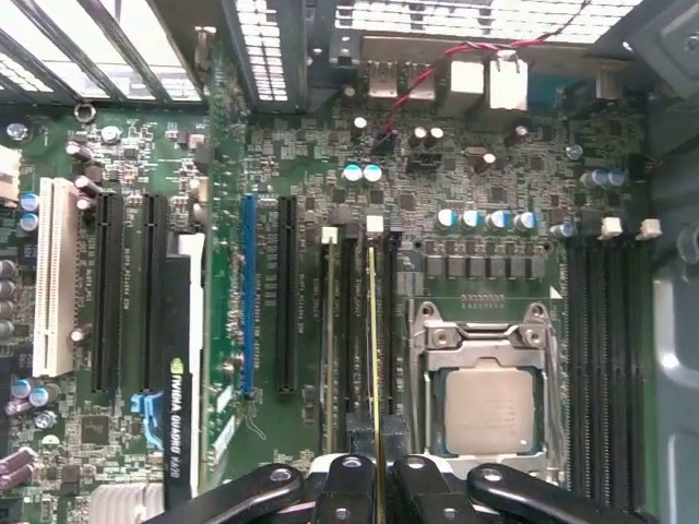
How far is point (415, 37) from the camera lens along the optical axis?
7.12 inches

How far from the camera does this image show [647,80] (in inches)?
8.34

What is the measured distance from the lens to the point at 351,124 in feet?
0.697

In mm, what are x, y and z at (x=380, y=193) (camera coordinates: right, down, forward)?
(16, -36, 211)

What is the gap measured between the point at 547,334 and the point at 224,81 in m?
0.182

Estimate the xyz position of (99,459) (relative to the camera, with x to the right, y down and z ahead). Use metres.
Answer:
(-0.113, 0.087, 0.195)

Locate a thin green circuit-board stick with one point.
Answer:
[374, 349]

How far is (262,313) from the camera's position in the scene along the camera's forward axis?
0.205 m

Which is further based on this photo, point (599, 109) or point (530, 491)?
point (599, 109)

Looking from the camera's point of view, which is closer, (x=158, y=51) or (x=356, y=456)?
(x=356, y=456)

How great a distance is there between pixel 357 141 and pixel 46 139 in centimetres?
14.6

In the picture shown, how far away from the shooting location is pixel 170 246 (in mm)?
138

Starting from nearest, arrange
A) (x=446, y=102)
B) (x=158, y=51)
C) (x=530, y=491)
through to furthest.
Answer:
1. (x=530, y=491)
2. (x=158, y=51)
3. (x=446, y=102)

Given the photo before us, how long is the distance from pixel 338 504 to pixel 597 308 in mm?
185

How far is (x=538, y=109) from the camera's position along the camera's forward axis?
0.220 meters

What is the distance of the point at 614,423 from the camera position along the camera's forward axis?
0.213 meters

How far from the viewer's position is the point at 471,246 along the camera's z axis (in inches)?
8.40
